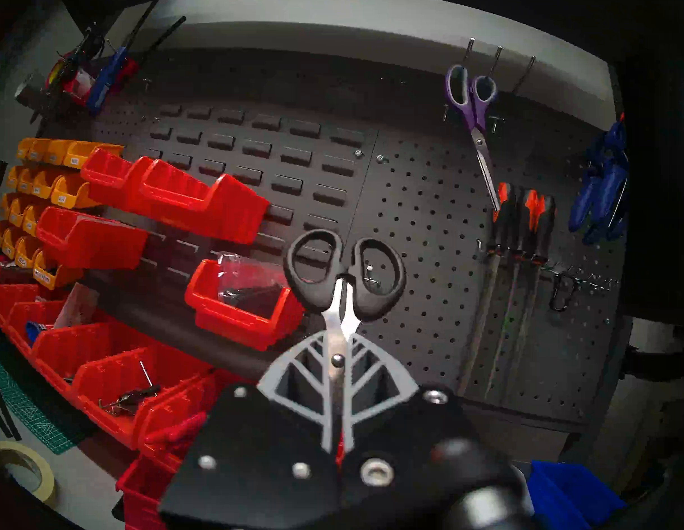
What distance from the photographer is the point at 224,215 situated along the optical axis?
320 millimetres

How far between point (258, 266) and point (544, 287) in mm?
409

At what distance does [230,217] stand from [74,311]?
1.013ft

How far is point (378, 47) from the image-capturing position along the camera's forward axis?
56.1cm

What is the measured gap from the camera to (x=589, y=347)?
0.367 meters

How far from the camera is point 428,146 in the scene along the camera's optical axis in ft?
1.381

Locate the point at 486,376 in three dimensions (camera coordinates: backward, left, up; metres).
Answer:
(-0.380, -0.211, -0.164)

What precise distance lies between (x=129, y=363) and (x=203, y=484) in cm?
39.8

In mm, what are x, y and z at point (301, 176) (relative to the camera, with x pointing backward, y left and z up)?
(-438, 66, 144)

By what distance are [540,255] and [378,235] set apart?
0.232 m

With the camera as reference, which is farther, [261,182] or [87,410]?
[261,182]

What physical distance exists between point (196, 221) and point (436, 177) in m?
0.344

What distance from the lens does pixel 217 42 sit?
611 millimetres

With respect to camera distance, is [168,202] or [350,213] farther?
[350,213]

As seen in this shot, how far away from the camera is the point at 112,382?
0.299 m

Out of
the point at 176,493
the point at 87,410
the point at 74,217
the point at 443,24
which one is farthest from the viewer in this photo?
the point at 443,24

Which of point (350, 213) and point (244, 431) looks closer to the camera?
point (244, 431)

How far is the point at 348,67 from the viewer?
445 mm

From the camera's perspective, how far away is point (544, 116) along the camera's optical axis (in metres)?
0.405

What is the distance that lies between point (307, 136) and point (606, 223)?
1.477 ft

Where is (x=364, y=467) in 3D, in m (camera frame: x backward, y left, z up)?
(-0.053, -0.005, -0.042)

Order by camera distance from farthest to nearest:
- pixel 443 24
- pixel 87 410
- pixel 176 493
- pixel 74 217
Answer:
1. pixel 443 24
2. pixel 74 217
3. pixel 87 410
4. pixel 176 493

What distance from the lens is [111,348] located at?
399 mm
